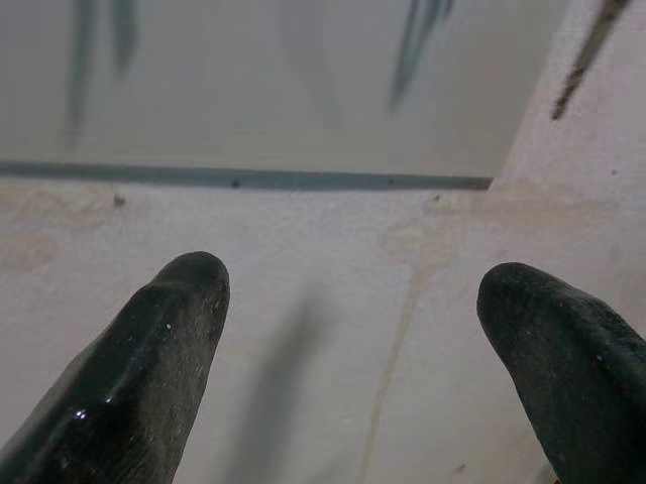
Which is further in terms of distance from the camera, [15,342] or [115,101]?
[15,342]

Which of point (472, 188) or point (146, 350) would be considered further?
point (472, 188)

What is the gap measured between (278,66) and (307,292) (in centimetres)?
14.1

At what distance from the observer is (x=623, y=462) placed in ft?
0.198

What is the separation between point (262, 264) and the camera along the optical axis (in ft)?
0.800

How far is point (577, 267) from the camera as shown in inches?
13.42

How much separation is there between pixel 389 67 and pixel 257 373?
22.0 cm

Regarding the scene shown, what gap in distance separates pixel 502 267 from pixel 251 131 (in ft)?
0.454

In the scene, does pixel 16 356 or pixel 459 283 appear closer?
pixel 16 356

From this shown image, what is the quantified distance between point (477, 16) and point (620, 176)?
0.182 metres

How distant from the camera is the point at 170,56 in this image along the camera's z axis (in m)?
0.169

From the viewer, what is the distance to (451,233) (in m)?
0.276

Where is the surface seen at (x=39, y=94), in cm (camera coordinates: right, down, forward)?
(-11.5, -5.9, 16.3)

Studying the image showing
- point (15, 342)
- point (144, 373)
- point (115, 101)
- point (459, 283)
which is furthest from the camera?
point (459, 283)

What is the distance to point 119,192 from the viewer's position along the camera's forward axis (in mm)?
195

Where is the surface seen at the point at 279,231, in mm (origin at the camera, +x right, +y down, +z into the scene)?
(-28, -6, 234)

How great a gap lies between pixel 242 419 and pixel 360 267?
6.29 inches

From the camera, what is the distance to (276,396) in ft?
1.039

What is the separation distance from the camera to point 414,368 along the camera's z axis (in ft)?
1.150

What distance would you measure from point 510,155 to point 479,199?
0.105ft

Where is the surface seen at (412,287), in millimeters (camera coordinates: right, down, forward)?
(60, 33, 294)

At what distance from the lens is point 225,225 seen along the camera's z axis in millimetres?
222

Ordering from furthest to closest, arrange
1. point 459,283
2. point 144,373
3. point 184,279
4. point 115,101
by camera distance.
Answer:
1. point 459,283
2. point 115,101
3. point 184,279
4. point 144,373
